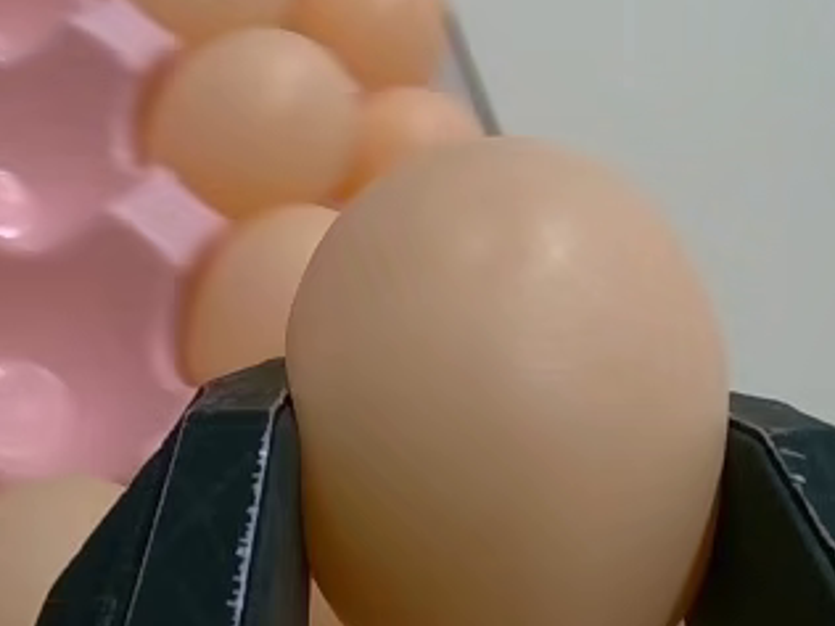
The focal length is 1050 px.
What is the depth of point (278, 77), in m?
0.20
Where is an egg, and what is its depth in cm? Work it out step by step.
Location: (508, 371)
Opposite edges: (301, 453), (727, 406)
Size in pixels = √((727 − 301)² + (453 − 406)²) = 429 px
Actual size ≈ 3.5 cm
Depth = focal length × actual size ÷ size in pixels = 1050 × 3.5 ÷ 429 = 8.6 cm
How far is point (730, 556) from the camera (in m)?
0.08
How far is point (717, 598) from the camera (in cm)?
8.4
